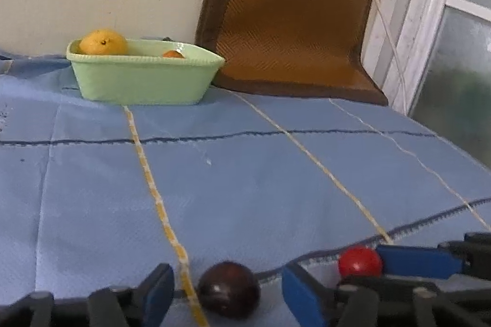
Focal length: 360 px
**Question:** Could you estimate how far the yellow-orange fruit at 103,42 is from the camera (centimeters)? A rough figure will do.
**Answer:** The depth is 39 cm.

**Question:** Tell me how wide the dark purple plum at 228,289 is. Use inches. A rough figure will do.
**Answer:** Roughly 1 in.

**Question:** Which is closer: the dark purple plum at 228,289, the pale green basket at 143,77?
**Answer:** the dark purple plum

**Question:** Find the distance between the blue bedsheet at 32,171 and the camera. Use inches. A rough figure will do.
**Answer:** Maybe 9 in.

